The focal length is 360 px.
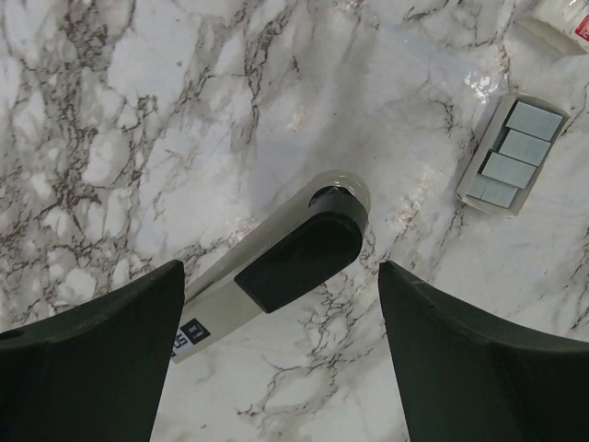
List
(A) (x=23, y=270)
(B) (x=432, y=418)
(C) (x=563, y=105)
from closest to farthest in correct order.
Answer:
(B) (x=432, y=418) → (C) (x=563, y=105) → (A) (x=23, y=270)

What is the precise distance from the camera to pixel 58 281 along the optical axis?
24.2 centimetres

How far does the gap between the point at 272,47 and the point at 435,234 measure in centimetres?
13.6

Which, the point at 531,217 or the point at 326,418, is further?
the point at 326,418

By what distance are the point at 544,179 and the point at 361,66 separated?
11.6 cm

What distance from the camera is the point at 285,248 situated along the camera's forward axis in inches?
6.17

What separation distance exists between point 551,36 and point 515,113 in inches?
1.42

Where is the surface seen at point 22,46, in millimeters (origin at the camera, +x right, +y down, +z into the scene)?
(-150, -98, 195)

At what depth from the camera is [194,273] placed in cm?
23.1

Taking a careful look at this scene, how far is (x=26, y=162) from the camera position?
0.217 meters

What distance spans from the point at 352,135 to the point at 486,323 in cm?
13.3

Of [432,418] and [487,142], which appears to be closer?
[432,418]

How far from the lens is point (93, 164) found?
0.699 ft

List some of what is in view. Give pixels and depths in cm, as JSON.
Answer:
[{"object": "stapler", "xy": [294, 261], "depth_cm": 15.8}, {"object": "staples", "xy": [515, 152], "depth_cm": 17.8}]

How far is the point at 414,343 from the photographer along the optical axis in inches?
4.16

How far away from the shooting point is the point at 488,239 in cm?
20.6

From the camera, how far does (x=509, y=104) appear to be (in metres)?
0.171

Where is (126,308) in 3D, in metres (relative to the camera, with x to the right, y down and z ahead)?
(-0.046, 0.023, 0.097)
